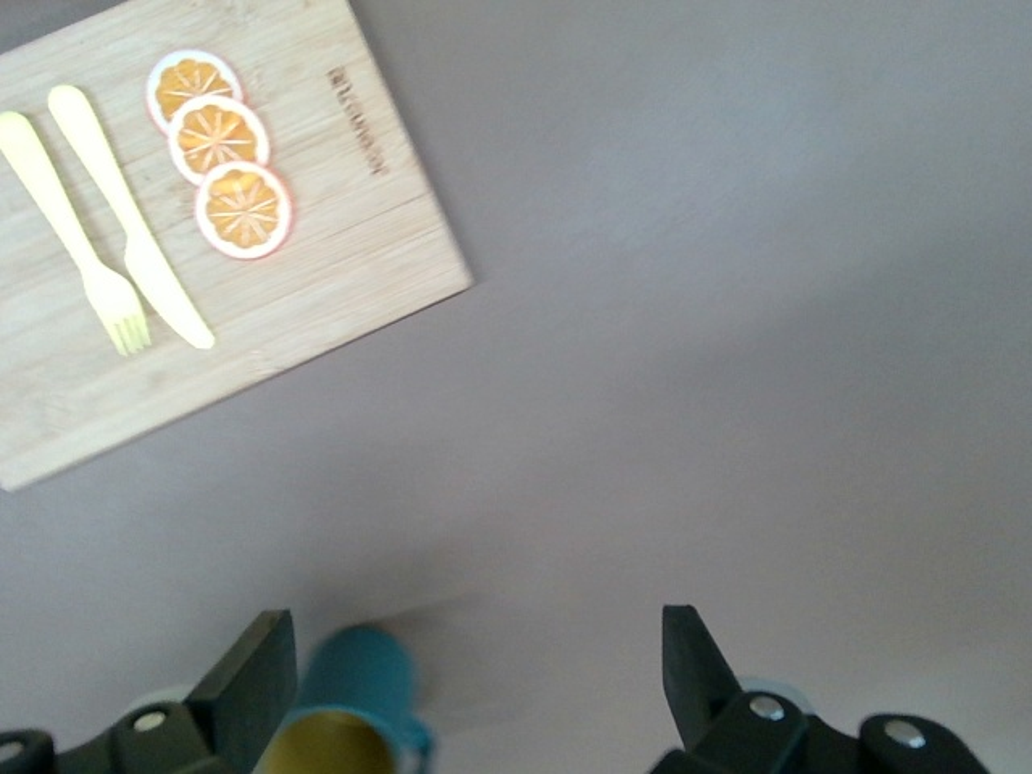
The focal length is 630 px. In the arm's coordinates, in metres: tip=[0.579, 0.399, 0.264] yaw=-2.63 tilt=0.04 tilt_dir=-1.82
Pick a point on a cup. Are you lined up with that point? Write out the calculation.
Cup: pixel (371, 708)
Where the gripper would land: (491, 442)
Error right in the image ≈ -0.066 m
Error up in the image ≈ -0.127 m
Image right, in the arm's axes = (cos(yaw), sin(yaw)) = (cos(-2.63), sin(-2.63)) = (-0.872, -0.490)
Image up, in the arm's axes = (-sin(yaw), cos(yaw)) = (0.490, -0.872)
Move = error right × image right + error up × image up = -0.066 × (-0.872, -0.490) + (-0.127) × (0.490, -0.872) = (-0.005, 0.143) m
Target = tip + move = (0.579, 0.399) + (-0.005, 0.143) = (0.574, 0.542) m
Distance to move = √((-0.005)² + 0.143²) = 0.143 m
Lined up (within 0.02 m)? 0.143 ≥ 0.02, so no
